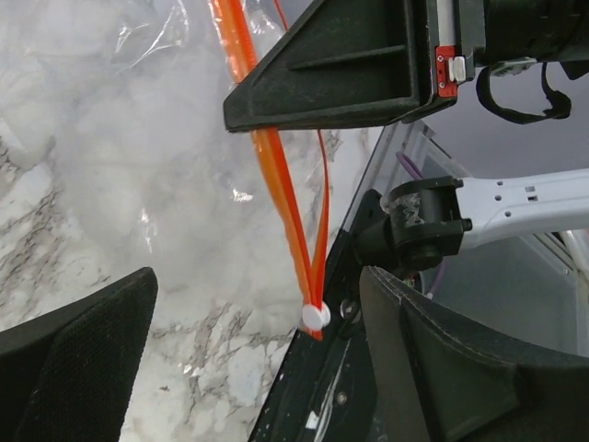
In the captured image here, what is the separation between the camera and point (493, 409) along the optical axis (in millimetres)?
61

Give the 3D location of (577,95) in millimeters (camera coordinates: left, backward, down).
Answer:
(-402, -583, -179)

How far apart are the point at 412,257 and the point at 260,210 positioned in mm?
176

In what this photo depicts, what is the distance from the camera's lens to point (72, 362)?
84 millimetres

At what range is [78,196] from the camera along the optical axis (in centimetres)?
36.0

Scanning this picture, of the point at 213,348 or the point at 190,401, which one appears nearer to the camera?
the point at 190,401

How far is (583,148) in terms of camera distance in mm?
640

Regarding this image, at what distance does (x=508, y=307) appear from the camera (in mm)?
656

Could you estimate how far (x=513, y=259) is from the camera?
0.715 meters

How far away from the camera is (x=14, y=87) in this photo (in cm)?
36.6

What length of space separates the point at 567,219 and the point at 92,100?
1.595 ft

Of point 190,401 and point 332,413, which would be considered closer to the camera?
point 190,401

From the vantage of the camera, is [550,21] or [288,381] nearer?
[550,21]

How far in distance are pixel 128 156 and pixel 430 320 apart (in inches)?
15.00

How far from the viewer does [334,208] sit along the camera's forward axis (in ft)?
1.742

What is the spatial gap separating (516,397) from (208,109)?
474 millimetres

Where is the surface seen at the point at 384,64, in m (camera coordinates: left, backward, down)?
(-0.038, -0.171, -0.066)

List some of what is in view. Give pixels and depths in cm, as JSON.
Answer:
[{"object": "zipper", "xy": [277, 174], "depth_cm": 18.5}]
